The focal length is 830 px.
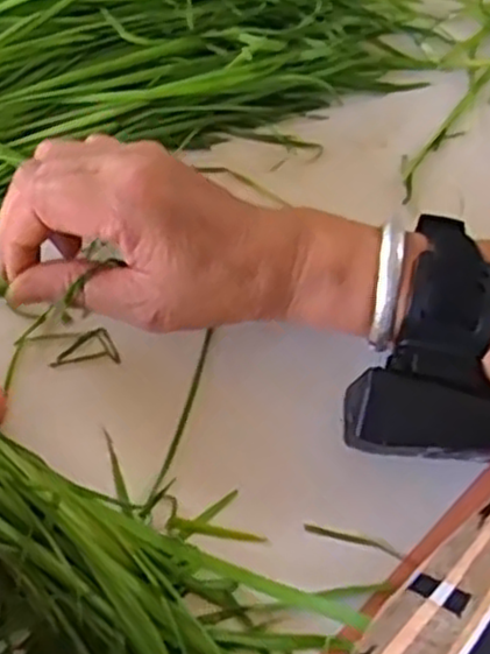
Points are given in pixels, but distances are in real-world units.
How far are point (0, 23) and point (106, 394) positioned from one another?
195mm

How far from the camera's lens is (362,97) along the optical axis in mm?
435

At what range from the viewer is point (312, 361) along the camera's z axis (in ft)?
1.275

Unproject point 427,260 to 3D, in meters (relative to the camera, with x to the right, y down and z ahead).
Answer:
(0.075, -0.028, 0.343)

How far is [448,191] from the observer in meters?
0.425

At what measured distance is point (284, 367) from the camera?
388mm

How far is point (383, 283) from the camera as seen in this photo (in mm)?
342

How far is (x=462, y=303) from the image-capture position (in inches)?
13.32

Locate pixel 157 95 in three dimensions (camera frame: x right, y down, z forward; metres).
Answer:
(-0.044, -0.118, 0.406)

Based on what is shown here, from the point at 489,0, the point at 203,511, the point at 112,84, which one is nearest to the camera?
the point at 203,511

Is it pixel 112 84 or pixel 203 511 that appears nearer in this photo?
pixel 203 511

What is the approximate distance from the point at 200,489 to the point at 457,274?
142 mm

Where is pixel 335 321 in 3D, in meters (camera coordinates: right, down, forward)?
(0.038, -0.004, 0.348)

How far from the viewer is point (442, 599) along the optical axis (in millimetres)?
272

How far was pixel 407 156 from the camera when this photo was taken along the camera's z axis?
1.420 feet

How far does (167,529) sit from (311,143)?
0.204 meters

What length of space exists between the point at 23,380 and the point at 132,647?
0.117 m

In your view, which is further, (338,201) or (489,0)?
(489,0)

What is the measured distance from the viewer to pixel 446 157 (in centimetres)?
43.7

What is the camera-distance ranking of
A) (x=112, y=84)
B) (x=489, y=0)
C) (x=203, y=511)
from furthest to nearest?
(x=489, y=0) > (x=112, y=84) > (x=203, y=511)

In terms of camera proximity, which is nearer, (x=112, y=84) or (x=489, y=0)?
(x=112, y=84)

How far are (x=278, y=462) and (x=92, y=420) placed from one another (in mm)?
84

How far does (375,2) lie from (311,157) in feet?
0.326
